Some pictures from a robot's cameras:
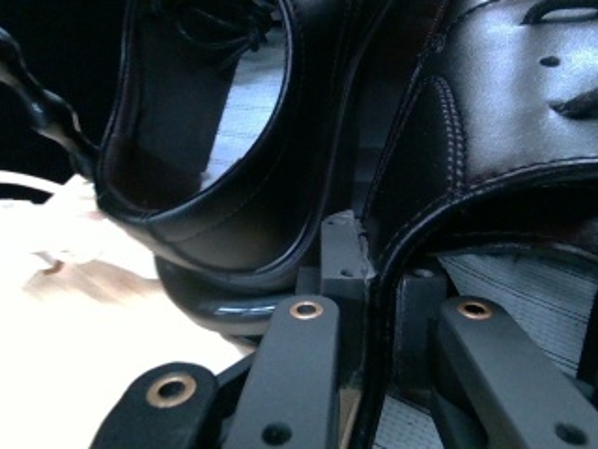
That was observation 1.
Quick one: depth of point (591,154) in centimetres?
7.5 cm
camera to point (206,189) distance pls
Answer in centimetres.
13.2 cm
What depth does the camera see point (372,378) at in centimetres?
8.6 cm
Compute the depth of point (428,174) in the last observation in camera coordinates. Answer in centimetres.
8.9 cm
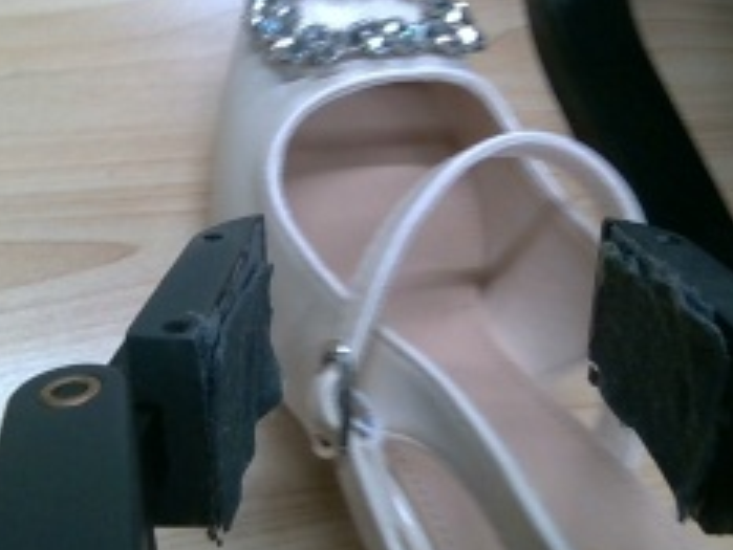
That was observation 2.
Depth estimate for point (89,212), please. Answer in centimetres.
17.0 cm
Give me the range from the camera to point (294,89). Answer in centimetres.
15.7 cm
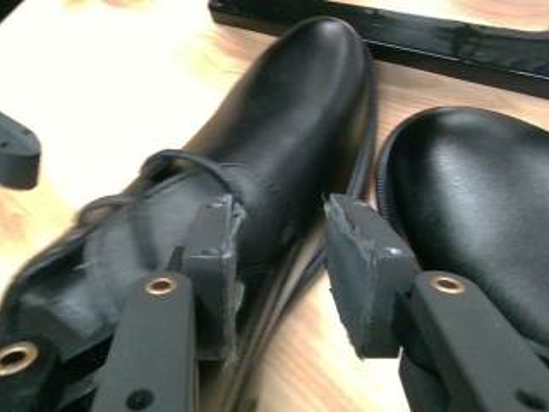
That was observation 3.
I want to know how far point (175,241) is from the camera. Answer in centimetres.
10.5 cm
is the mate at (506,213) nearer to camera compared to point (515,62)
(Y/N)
Y
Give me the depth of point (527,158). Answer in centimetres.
13.5 cm
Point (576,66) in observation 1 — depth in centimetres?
8.8 cm
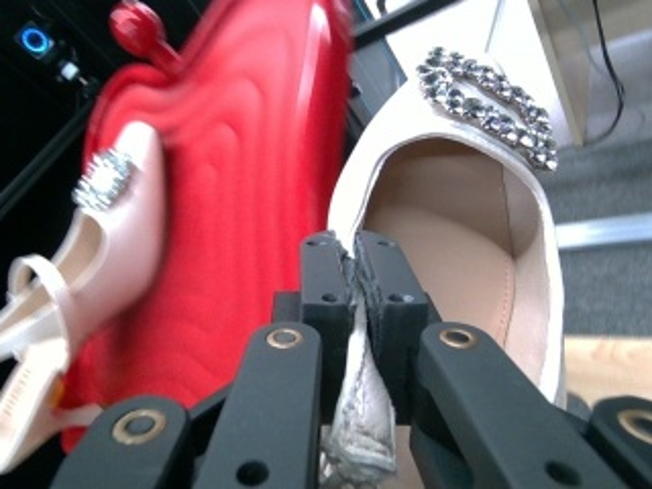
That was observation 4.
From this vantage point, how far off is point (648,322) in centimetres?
105.5 cm
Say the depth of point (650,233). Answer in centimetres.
118.1 cm
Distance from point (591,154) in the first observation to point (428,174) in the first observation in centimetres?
3.2 cm
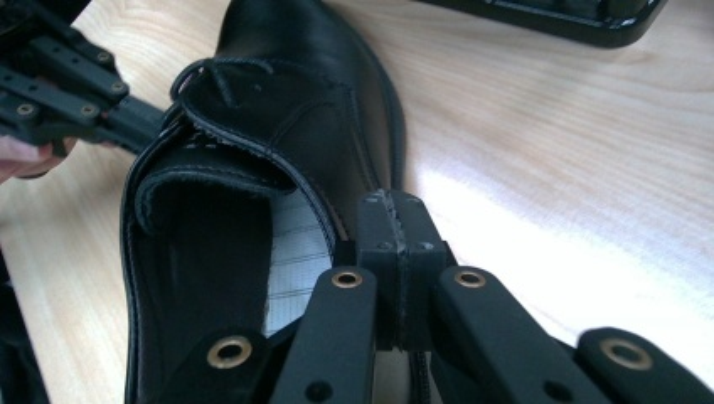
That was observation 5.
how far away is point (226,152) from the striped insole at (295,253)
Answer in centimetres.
8.3 cm
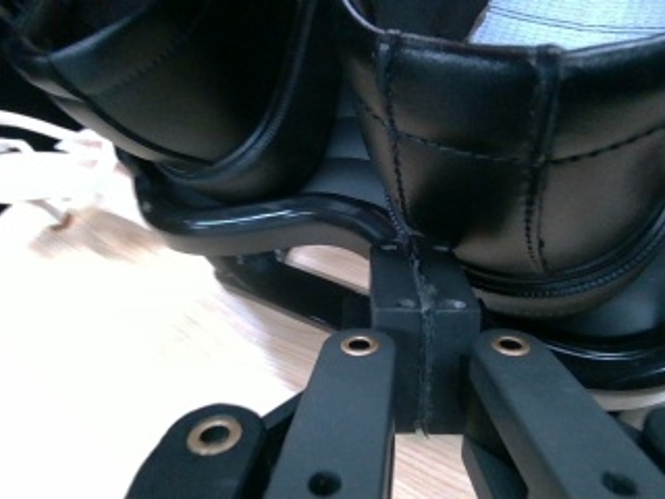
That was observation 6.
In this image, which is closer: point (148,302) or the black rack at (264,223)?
The black rack at (264,223)
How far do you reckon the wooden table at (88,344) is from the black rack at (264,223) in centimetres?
21.3 cm
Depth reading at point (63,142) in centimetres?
38.5 cm
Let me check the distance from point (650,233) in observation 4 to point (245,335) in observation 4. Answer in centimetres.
130.4 cm
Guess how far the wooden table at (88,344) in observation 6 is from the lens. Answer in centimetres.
33.1 cm
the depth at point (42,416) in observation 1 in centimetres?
31.5 cm
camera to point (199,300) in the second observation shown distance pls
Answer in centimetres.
7.9 cm
